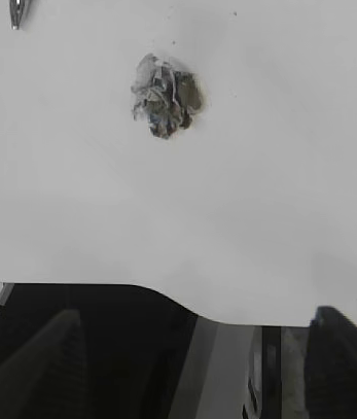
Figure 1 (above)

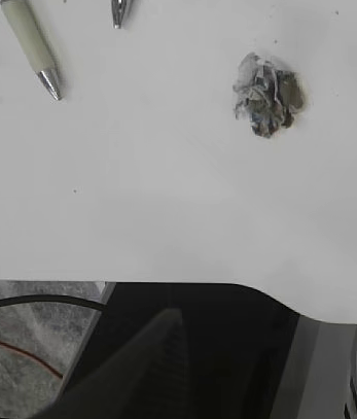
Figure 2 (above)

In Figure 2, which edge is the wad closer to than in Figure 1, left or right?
right

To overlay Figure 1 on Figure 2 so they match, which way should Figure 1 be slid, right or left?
right

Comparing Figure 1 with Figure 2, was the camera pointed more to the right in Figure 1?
yes

